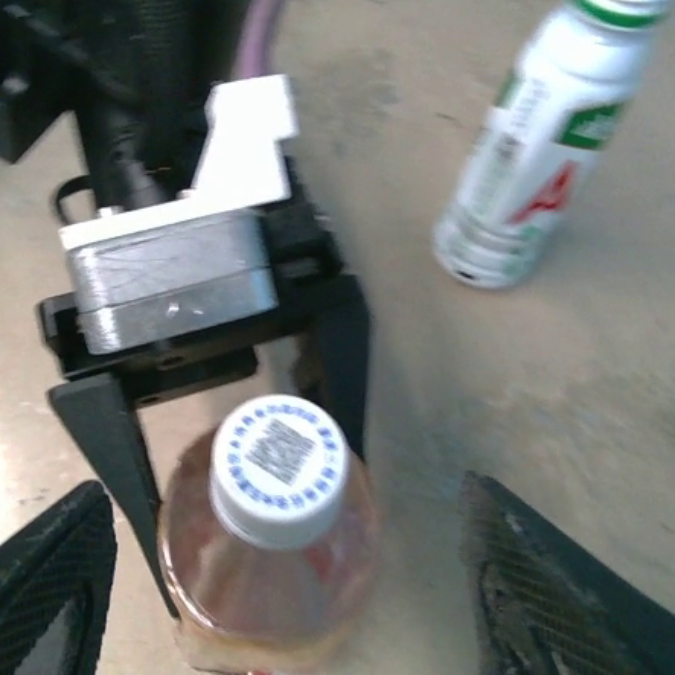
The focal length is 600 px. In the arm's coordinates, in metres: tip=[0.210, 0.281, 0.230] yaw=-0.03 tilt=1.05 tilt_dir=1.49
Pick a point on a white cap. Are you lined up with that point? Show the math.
White cap: pixel (279, 468)
Going straight down, the gripper lands at: (273, 552)
Offset right in the picture ≈ 0.001 m
Offset up in the picture ≈ 0.015 m
Picture right, in the arm's axes = (cos(yaw), sin(yaw)) = (cos(-0.03), sin(-0.03)) = (1.000, -0.030)
Picture up, in the arm's axes = (-sin(yaw), cos(yaw)) = (0.030, 1.000)
Move = offset right × picture right + offset up × picture up = 0.001 × (1.000, -0.030) + 0.015 × (0.030, 1.000) = (0.001, 0.015) m
New position = tip + move = (0.210, 0.281) + (0.001, 0.015) = (0.211, 0.296) m
Length of the move = √(0.001² + 0.015²) = 0.015 m
Lined up (within 0.02 m)? 0.015 < 0.02, so yes
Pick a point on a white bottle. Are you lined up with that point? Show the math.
White bottle: pixel (570, 87)
Going straight down, the gripper lands at: (273, 552)
Offset right in the picture ≈ 0.136 m
Offset up in the picture ≈ 0.204 m
Picture right, in the arm's axes = (cos(yaw), sin(yaw)) = (cos(-0.03), sin(-0.03)) = (1.000, -0.030)
Picture up, in the arm's axes = (-sin(yaw), cos(yaw)) = (0.030, 1.000)
Move = offset right × picture right + offset up × picture up = 0.136 × (1.000, -0.030) + 0.204 × (0.030, 1.000) = (0.142, 0.200) m
New position = tip + move = (0.210, 0.281) + (0.142, 0.200) = (0.352, 0.481) m
Length of the move = √(0.142² + 0.200²) = 0.245 m
Lined up (within 0.02 m)? 0.245 ≥ 0.02, so no
